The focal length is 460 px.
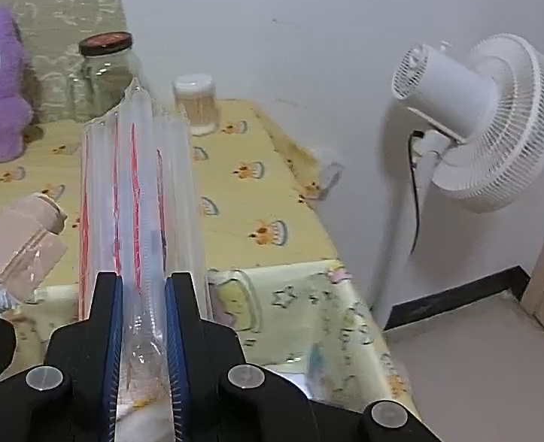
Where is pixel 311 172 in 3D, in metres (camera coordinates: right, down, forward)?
(0.070, -0.083, 0.813)

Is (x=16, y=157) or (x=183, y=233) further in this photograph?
(x=16, y=157)

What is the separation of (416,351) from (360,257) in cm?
39.5

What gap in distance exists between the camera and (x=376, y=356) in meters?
0.21

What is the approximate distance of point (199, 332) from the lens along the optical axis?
9.7 cm

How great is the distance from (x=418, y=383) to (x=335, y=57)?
0.85 meters

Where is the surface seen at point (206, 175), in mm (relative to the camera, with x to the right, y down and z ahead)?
(-75, -52, 527)

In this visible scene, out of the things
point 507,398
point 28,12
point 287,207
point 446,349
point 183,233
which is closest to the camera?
point 183,233

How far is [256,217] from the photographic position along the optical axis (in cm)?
46.3

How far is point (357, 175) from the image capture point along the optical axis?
0.90m

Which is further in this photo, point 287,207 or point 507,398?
point 507,398

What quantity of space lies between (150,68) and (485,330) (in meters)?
1.17

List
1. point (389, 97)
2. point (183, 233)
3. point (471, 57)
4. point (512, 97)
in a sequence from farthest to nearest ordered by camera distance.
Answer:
point (389, 97) > point (471, 57) > point (512, 97) > point (183, 233)

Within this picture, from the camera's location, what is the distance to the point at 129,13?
0.61 metres

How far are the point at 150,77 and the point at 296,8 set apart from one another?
0.26m

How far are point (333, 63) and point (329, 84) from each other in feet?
0.12

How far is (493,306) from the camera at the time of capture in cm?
133.2

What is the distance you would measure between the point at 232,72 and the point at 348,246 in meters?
0.47

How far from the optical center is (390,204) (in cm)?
97.3

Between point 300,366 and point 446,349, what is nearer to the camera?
point 300,366

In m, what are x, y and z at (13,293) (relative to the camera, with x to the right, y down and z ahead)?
(-0.080, 0.025, 0.130)

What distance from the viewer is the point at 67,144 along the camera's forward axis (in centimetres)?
59.8

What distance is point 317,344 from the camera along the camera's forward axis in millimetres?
276
